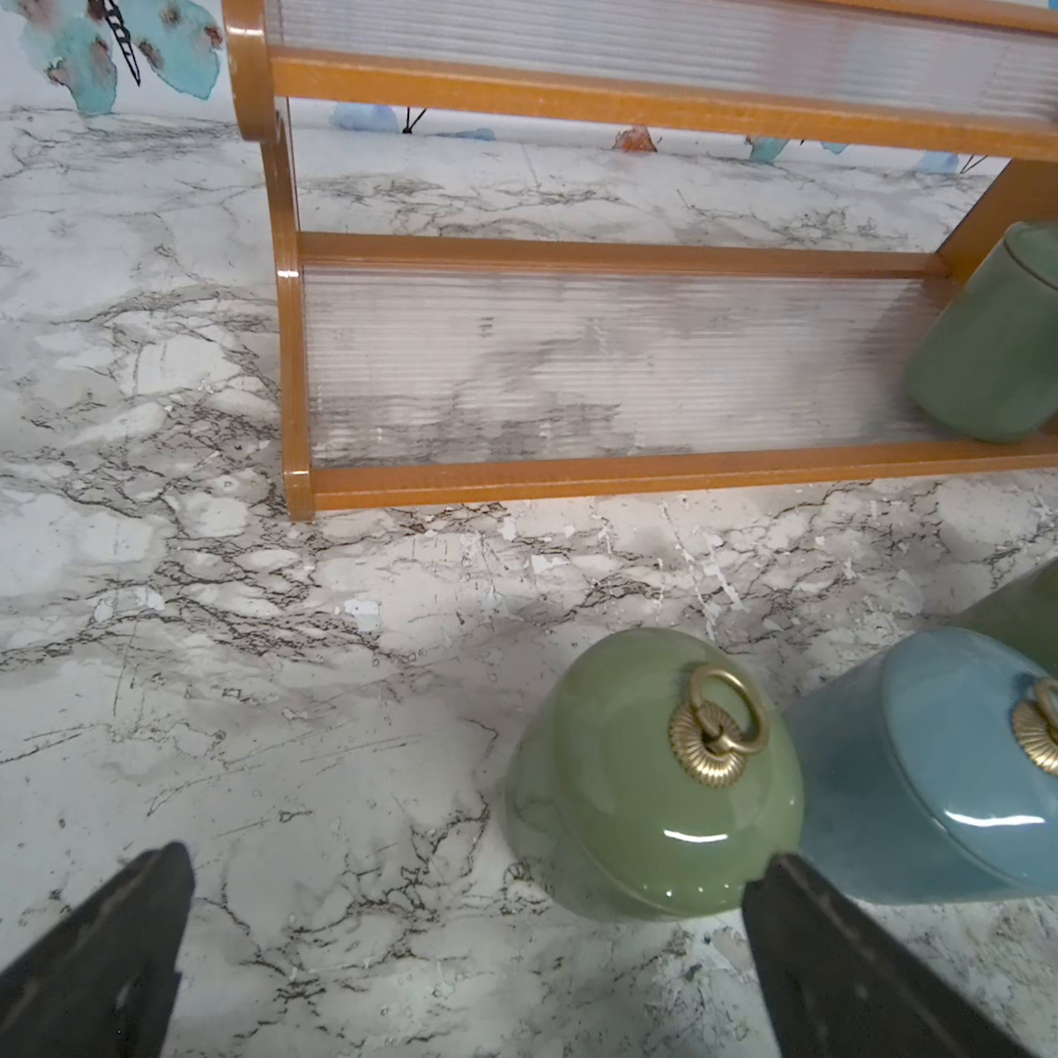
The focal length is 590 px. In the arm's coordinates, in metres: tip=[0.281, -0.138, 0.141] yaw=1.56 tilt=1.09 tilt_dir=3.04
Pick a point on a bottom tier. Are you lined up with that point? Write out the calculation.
Bottom tier: at (632, 371)
Going straight down, the gripper lands at: (401, 931)
Gap right in the image ≈ 0.124 m
Gap up in the image ≈ 0.272 m
Image right, in the arm's axes = (cos(yaw), sin(yaw)) = (cos(1.56), sin(1.56)) = (0.011, 1.000)
Image up, in the arm's axes = (-sin(yaw), cos(yaw)) = (-1.000, 0.011)
Move = gap right × image right + gap up × image up = 0.124 × (0.011, 1.000) + 0.272 × (-1.000, 0.011) = (-0.271, 0.127) m
Goal = tip + move = (0.281, -0.138) + (-0.271, 0.127) = (0.010, -0.011) m
Distance to move = √((-0.271)² + 0.127²) = 0.299 m
Lined up (within 0.02 m)? 0.299 ≥ 0.02, so no
